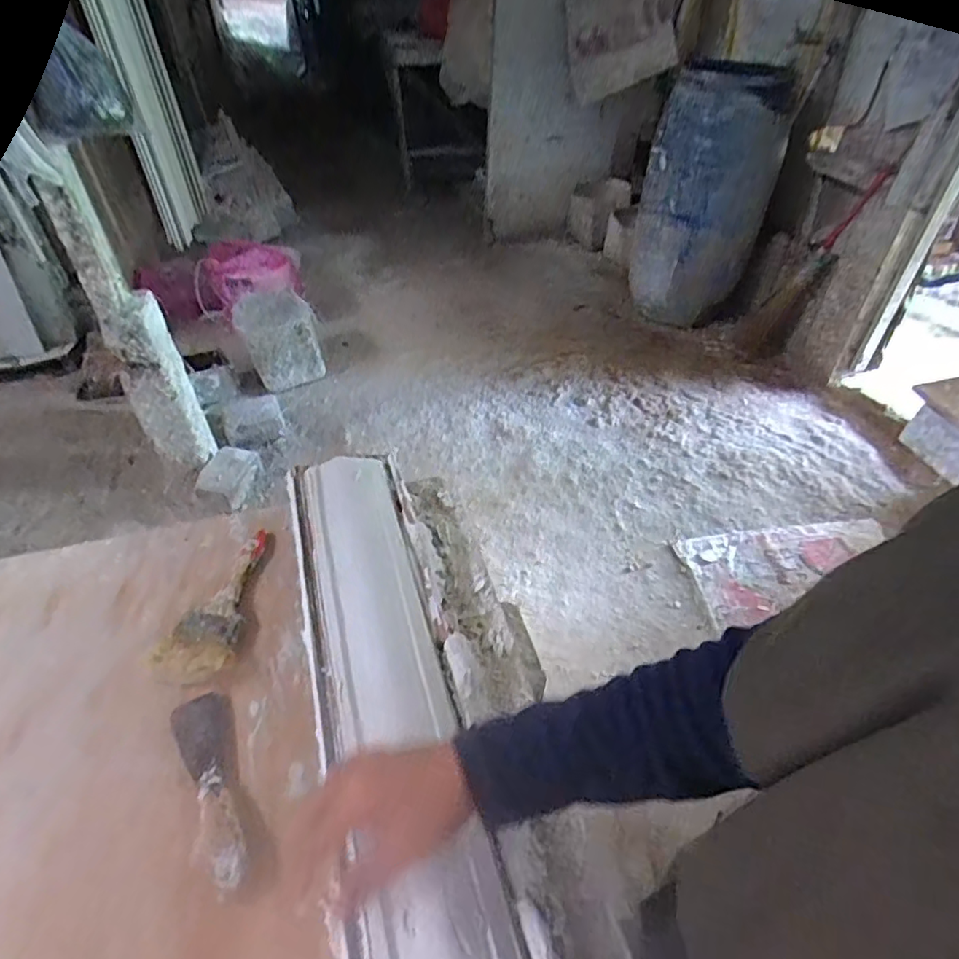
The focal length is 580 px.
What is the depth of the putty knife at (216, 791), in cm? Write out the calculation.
Edges: (197, 697), (237, 889)
Real size across the view ≈ 16.4 cm
Size in pixels = √((237 - 197)² + (889 - 697)²) = 196 px
Depth = focal length · real size / size in pixels = 580 · 16.4 / 196 = 48.5 cm
